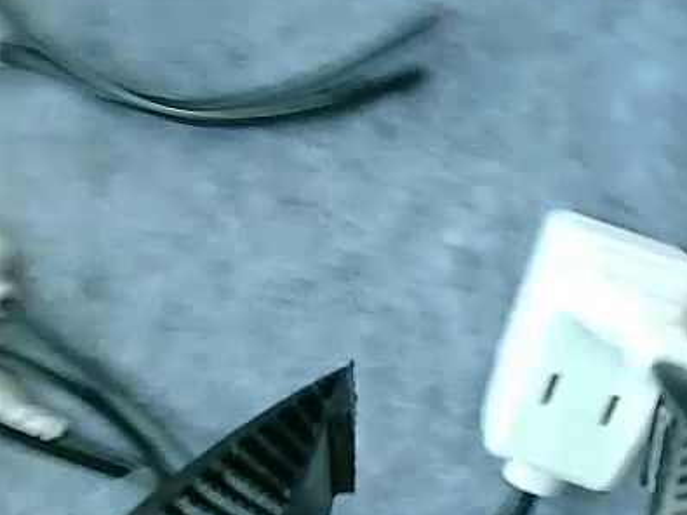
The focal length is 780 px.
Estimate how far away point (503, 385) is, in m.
0.159
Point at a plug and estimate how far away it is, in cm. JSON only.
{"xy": [609, 300], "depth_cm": 14.4}
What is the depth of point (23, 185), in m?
0.216
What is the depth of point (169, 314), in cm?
20.6
